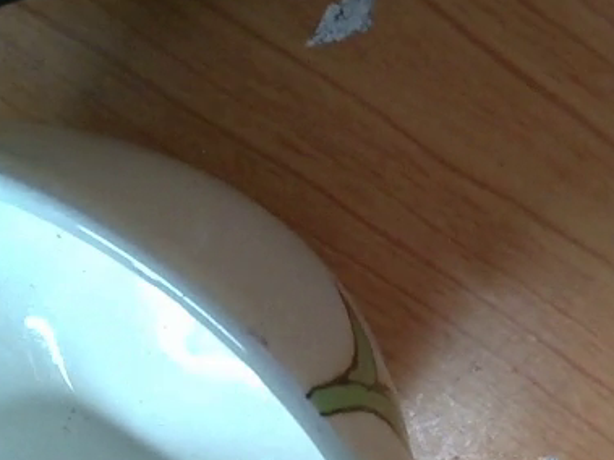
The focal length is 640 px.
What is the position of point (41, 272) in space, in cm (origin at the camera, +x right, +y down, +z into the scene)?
(-4.7, 0.8, 12.0)

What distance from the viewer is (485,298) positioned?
0.116m

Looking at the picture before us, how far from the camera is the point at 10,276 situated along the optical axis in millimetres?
119

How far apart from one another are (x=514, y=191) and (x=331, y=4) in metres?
0.044

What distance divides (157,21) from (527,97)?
6.6cm

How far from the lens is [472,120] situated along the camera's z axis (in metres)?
0.107

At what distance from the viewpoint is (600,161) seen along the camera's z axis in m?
0.103

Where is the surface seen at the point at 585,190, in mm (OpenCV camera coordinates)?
(48, -7, 105)

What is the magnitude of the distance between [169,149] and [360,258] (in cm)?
4.2

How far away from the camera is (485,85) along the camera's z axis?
10.5 cm

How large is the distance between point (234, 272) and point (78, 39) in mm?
73

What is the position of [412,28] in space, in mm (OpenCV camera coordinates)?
(17, -33, 106)

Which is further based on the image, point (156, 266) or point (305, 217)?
point (305, 217)

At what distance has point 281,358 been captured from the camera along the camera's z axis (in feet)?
0.219

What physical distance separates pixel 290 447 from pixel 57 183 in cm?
7.4

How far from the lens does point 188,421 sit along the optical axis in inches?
5.02

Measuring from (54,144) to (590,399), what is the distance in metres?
0.102

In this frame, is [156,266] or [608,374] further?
[608,374]

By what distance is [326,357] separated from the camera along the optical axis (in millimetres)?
75

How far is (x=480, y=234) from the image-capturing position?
0.370 ft
